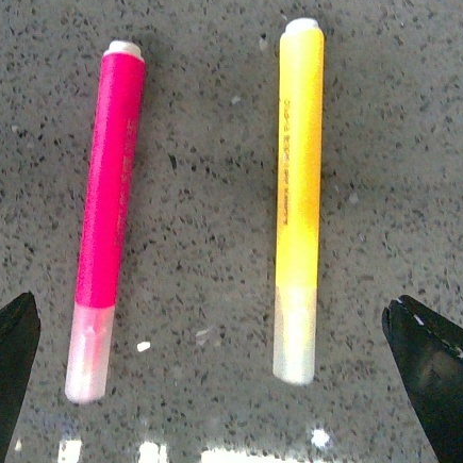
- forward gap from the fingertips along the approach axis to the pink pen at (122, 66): 3.1 in
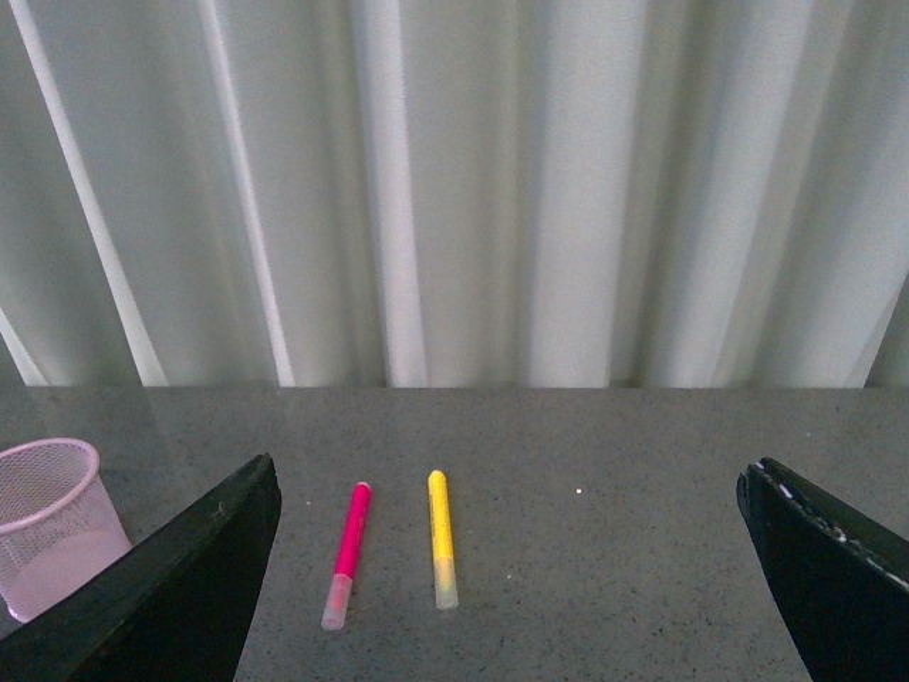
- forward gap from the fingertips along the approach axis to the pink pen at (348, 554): 8.7 in
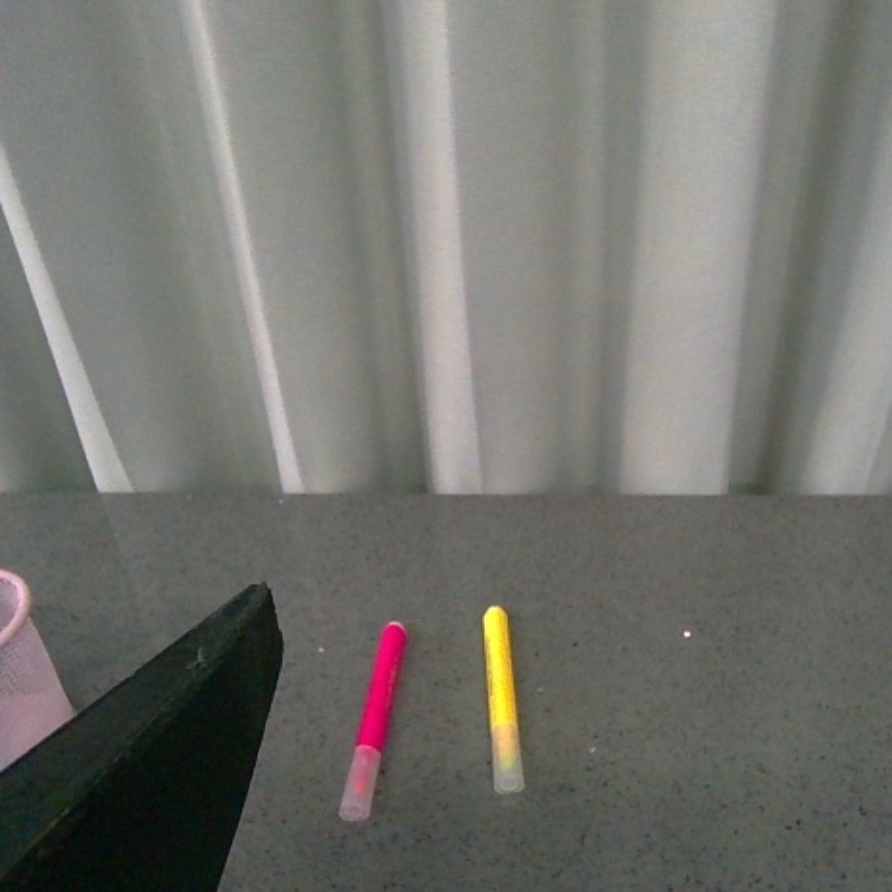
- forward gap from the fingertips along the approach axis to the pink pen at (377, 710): 8.9 in
